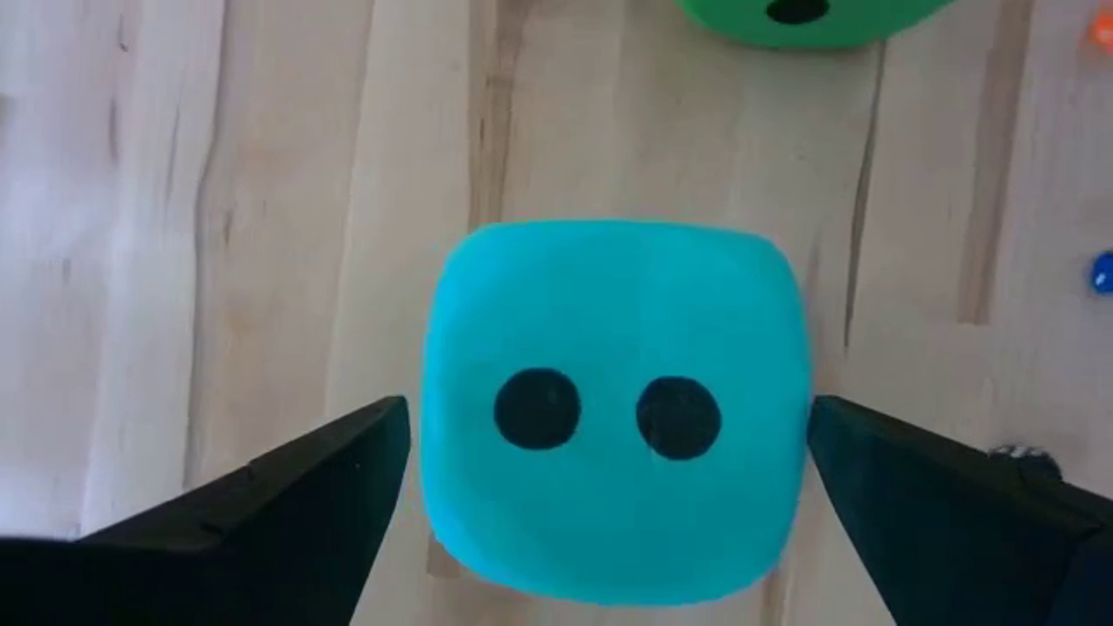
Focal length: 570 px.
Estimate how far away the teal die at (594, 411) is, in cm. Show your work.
Physical size ~ 7.6 cm
Endpoints: (421, 401), (808, 424)
Size in pixels = sqrt((808 - 421)**2 + (424 - 401)**2) = 388 px
Depth = focal length * physical size / size in pixels = 570 * 7.6 / 388 = 11.2 cm
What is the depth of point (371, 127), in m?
0.198
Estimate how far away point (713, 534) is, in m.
0.107
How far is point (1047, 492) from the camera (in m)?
0.068
